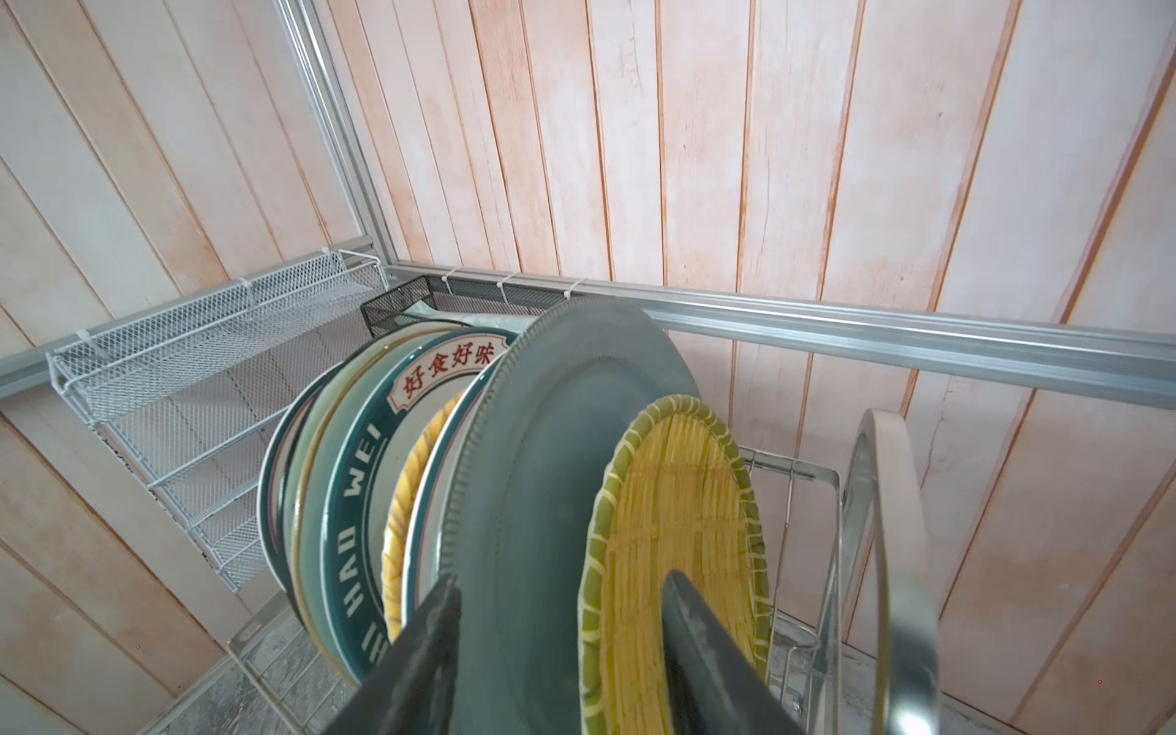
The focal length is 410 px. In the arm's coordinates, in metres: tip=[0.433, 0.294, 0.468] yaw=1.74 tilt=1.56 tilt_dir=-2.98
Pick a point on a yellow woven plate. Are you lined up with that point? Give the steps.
Yellow woven plate: pixel (680, 509)
Going straight down, the gripper lands at: (587, 727)
Gap right in the image ~ 0.049 m
Gap up in the image ~ 0.078 m
Image right, in the arm's axes = (cos(yaw), sin(yaw)) = (cos(1.74), sin(1.74)) = (-0.168, 0.986)
Image up, in the arm's axes = (-sin(yaw), cos(yaw)) = (-0.986, -0.168)
Move = gap right * image right + gap up * image up = 0.049 * (-0.168, 0.986) + 0.078 * (-0.986, -0.168) = (-0.085, 0.035) m
Target = tip + move = (0.433, 0.294) + (-0.085, 0.035) = (0.348, 0.329) m
Length of the move = sqrt((-0.085)**2 + 0.035**2) = 0.092 m
Lined up (within 0.02 m)? 0.092 >= 0.02, so no
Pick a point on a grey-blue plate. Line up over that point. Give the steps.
Grey-blue plate: pixel (554, 445)
Going straight down, the gripper lands at: (587, 727)
Gap right in the image ~ -0.003 m
Gap up in the image ~ 0.081 m
Image right, in the arm's axes = (cos(yaw), sin(yaw)) = (cos(1.74), sin(1.74)) = (-0.168, 0.986)
Image up, in the arm's axes = (-sin(yaw), cos(yaw)) = (-0.986, -0.168)
Move = gap right * image right + gap up * image up = -0.003 * (-0.168, 0.986) + 0.081 * (-0.986, -0.168) = (-0.079, -0.017) m
Target = tip + move = (0.433, 0.294) + (-0.079, -0.017) = (0.354, 0.277) m
Length of the move = sqrt((-0.079)**2 + (-0.017)**2) = 0.081 m
Lined up to begin with (within 0.02 m)? 0.081 >= 0.02, so no
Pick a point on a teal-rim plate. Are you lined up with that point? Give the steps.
Teal-rim plate: pixel (356, 509)
Going straight down, the gripper lands at: (587, 727)
Gap right in the image ~ -0.099 m
Gap up in the image ~ 0.081 m
Image right, in the arm's axes = (cos(yaw), sin(yaw)) = (cos(1.74), sin(1.74)) = (-0.168, 0.986)
Image up, in the arm's axes = (-sin(yaw), cos(yaw)) = (-0.986, -0.168)
Move = gap right * image right + gap up * image up = -0.099 * (-0.168, 0.986) + 0.081 * (-0.986, -0.168) = (-0.063, -0.111) m
Target = tip + move = (0.433, 0.294) + (-0.063, -0.111) = (0.370, 0.183) m
Length of the move = sqrt((-0.063)**2 + (-0.111)**2) = 0.128 m
Lined up (within 0.02 m)? 0.128 >= 0.02, so no
